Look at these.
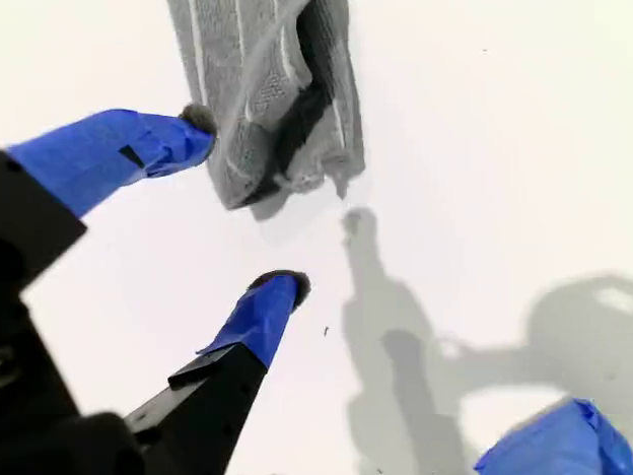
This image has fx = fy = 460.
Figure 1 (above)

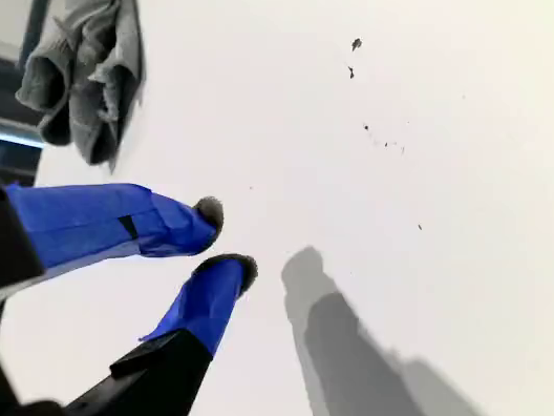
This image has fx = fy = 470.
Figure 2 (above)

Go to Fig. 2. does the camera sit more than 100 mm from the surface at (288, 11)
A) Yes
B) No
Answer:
A) Yes
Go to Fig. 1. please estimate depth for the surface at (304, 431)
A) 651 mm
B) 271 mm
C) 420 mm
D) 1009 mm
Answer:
B) 271 mm
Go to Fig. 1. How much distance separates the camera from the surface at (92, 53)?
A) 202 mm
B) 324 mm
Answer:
B) 324 mm
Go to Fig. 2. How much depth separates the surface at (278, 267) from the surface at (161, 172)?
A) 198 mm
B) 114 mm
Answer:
B) 114 mm
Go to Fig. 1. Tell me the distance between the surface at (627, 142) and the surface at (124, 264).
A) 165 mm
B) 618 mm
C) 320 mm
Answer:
C) 320 mm
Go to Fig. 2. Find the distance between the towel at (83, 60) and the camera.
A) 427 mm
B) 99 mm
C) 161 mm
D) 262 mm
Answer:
A) 427 mm
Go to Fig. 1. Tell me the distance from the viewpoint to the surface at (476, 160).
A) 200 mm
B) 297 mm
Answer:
A) 200 mm
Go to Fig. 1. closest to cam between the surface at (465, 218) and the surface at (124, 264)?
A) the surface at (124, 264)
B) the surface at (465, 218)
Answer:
B) the surface at (465, 218)
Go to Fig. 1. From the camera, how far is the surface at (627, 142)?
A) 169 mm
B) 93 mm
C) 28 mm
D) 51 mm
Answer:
A) 169 mm
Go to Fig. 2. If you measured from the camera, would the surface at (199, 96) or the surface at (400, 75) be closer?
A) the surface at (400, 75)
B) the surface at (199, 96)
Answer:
A) the surface at (400, 75)
